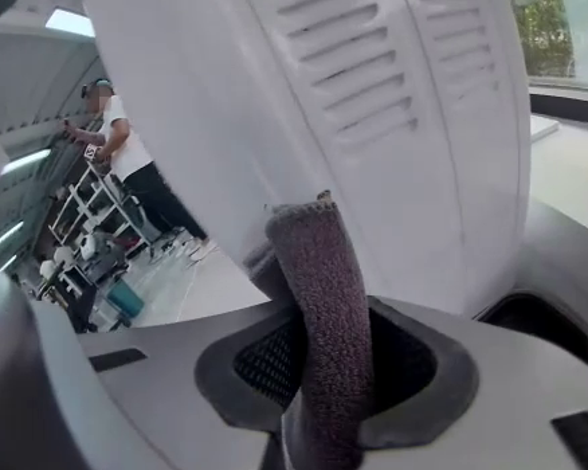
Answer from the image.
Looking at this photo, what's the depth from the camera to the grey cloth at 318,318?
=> 8.0 cm
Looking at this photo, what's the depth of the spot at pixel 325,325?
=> 7.9 cm
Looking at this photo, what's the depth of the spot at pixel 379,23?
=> 6.7 cm
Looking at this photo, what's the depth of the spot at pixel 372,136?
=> 10.4 cm
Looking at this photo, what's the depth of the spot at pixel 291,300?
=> 9.7 cm
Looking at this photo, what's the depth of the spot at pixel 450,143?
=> 10.4 cm
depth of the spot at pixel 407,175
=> 11.9 cm
